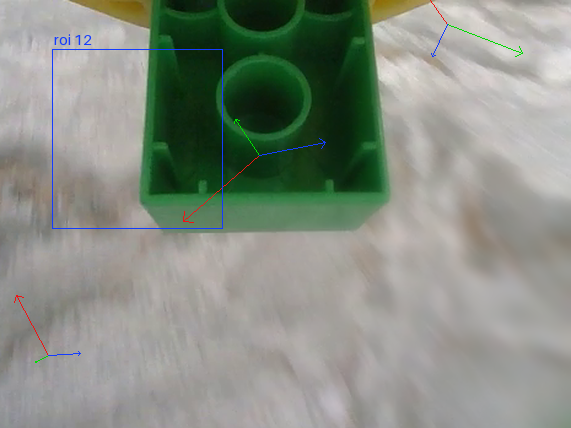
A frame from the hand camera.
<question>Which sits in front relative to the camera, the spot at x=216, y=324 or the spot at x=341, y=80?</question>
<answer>the spot at x=341, y=80</answer>
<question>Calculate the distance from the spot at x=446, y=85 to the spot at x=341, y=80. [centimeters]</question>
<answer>approx. 14.3 centimeters</answer>
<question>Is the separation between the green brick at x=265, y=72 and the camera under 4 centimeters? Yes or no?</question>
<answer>no</answer>
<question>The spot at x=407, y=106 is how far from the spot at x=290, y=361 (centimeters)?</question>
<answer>approx. 11.5 centimeters</answer>
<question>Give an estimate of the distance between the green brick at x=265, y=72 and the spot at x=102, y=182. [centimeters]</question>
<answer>approx. 12.5 centimeters</answer>
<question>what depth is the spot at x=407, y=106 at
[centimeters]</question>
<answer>approx. 20.1 centimeters</answer>
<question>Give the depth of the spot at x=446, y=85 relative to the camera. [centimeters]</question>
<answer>approx. 20.5 centimeters</answer>
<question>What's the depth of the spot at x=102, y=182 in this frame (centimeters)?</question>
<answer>approx. 17.8 centimeters</answer>
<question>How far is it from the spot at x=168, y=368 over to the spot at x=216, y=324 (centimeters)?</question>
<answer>approx. 2.4 centimeters</answer>
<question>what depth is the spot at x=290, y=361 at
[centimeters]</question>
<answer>approx. 19.4 centimeters</answer>
